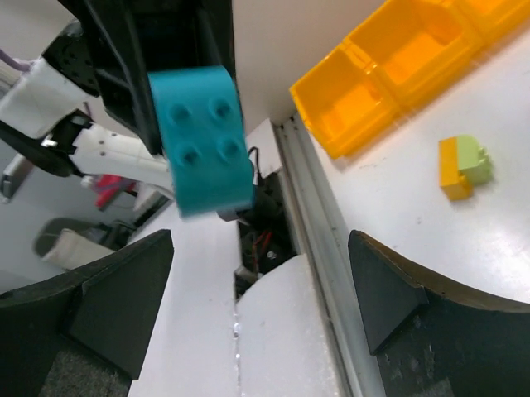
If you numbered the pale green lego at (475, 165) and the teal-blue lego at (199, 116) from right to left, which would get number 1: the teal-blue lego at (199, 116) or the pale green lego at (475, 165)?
The pale green lego.

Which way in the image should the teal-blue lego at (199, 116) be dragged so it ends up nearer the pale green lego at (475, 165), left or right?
Right.

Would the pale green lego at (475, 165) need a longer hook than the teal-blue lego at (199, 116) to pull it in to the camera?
Yes.

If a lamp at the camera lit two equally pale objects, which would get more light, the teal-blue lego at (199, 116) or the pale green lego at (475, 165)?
The teal-blue lego.

